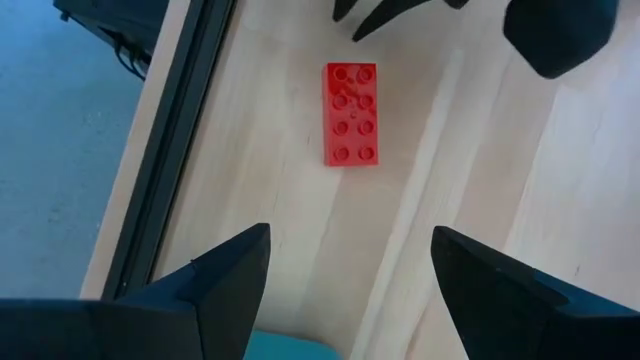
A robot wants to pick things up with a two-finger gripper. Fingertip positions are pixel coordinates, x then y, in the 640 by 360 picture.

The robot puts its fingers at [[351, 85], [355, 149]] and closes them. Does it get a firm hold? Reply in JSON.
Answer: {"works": false, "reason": "too_narrow"}

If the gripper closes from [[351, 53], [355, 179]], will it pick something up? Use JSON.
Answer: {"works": true}

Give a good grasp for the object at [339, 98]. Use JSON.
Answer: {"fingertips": [[306, 117], [388, 117]]}

